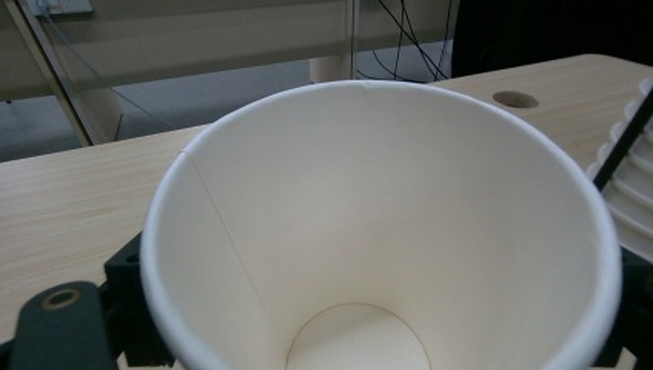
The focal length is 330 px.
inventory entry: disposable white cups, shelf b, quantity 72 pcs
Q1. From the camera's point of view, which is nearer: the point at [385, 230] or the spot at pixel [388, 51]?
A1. Of the point at [385, 230] and the spot at pixel [388, 51], the shallower in depth is the point at [385, 230].

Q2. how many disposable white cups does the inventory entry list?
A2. the entry lists 72 pcs.

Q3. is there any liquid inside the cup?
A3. no, the cup looks empty.

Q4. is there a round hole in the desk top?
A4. yes, there is

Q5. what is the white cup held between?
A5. the black gripper's jaws

